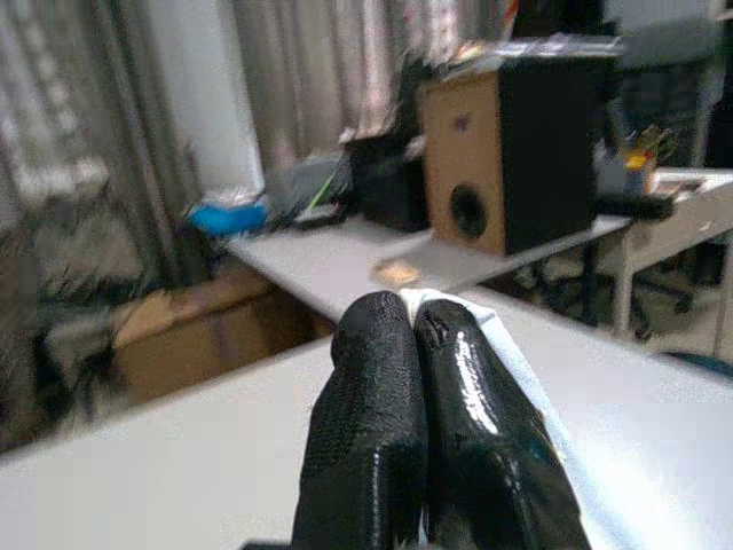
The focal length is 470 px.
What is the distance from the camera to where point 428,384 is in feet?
0.23

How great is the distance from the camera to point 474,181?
0.92m

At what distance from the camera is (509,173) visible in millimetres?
852

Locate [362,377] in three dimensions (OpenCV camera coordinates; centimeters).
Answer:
(-0.1, 1.4, 6.6)

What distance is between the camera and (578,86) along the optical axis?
88.1 centimetres

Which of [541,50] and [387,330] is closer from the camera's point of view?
[387,330]

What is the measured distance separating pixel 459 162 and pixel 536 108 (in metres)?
0.17

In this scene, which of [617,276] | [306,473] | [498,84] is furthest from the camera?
[617,276]

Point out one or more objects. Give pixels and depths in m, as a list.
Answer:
- wooden speaker (509, 149): 0.841 m

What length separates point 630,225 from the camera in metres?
1.02

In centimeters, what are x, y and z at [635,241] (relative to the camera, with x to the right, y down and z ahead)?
(59.9, -7.6, 105.2)

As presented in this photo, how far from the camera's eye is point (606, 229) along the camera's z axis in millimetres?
1003

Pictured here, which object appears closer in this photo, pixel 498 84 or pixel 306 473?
pixel 306 473

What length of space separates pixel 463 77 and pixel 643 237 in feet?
1.85

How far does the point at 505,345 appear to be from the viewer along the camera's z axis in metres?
0.09

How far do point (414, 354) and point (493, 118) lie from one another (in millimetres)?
843

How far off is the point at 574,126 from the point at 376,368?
38.21 inches

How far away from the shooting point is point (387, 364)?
68 millimetres
